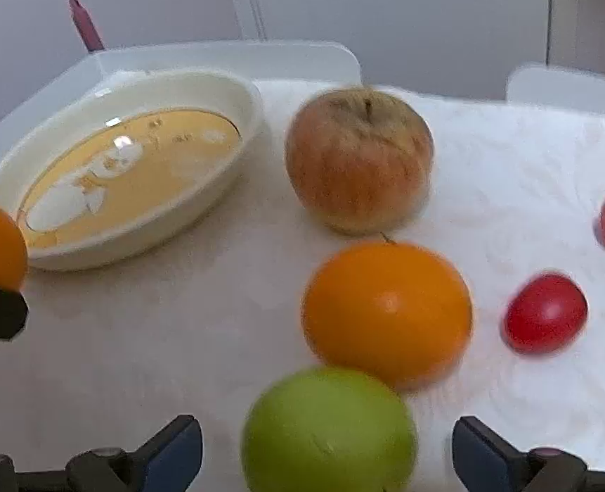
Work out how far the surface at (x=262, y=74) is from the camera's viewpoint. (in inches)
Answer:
15.6 inches
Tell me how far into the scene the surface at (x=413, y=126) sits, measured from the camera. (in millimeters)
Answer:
234 millimeters
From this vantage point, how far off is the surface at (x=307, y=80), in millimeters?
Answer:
382 millimeters
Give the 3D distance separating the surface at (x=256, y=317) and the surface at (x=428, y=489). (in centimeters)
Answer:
10.8 centimeters
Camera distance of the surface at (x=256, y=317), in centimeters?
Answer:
23.3 centimeters
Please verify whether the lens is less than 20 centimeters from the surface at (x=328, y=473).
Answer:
yes
